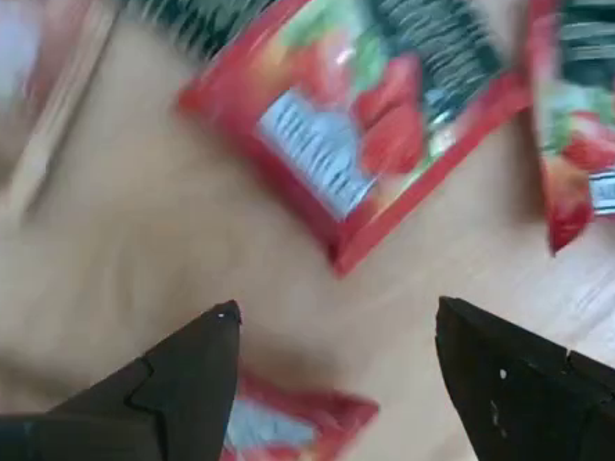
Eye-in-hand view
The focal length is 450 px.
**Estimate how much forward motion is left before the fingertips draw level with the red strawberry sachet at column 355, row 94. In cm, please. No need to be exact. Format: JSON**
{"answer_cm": 2}

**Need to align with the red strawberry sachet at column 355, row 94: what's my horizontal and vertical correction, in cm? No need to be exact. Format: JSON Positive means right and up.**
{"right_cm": 1, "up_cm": 5}

